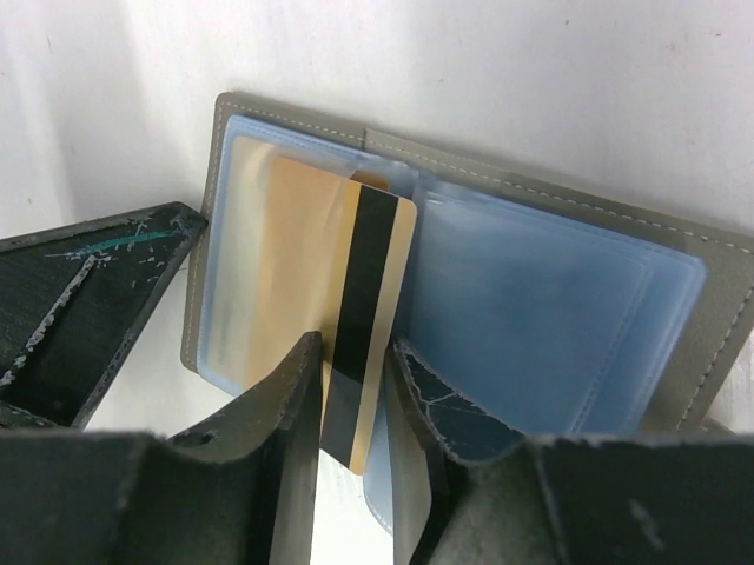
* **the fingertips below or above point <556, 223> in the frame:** below
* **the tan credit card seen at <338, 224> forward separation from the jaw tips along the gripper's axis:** 1in
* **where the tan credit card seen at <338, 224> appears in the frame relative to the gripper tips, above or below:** above
